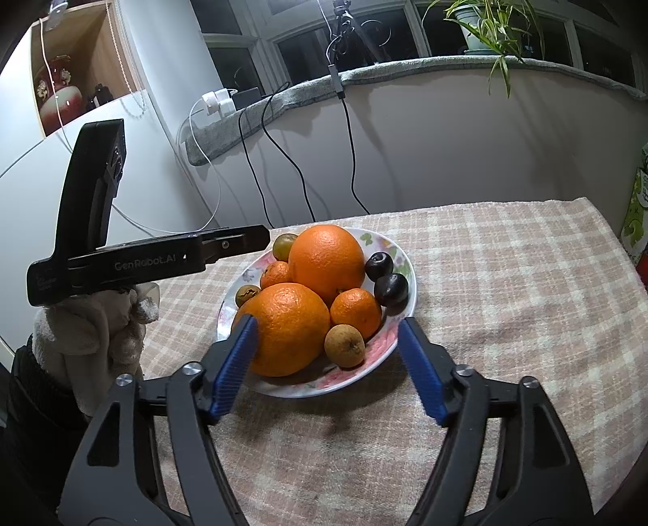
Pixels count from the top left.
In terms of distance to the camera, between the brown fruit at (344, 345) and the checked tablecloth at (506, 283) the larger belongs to the checked tablecloth.
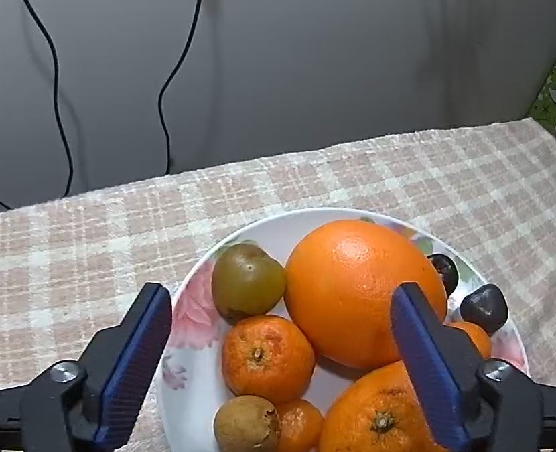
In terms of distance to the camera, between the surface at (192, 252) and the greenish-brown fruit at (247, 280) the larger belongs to the surface at (192, 252).
